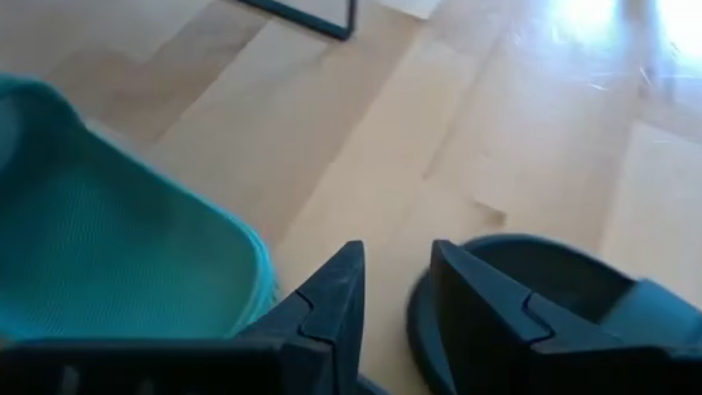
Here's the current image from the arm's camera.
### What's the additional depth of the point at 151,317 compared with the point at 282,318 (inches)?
Along the optical axis, the point at 151,317 is offset behind the point at 282,318 by 3.6 inches.

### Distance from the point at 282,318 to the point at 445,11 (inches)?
The direct distance between the point at 445,11 and the point at 282,318 works out to 11.2 inches.

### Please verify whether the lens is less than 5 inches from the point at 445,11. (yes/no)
no

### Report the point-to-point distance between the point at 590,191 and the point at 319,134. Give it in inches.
The Euclidean distance from the point at 590,191 to the point at 319,134 measures 6.2 inches.

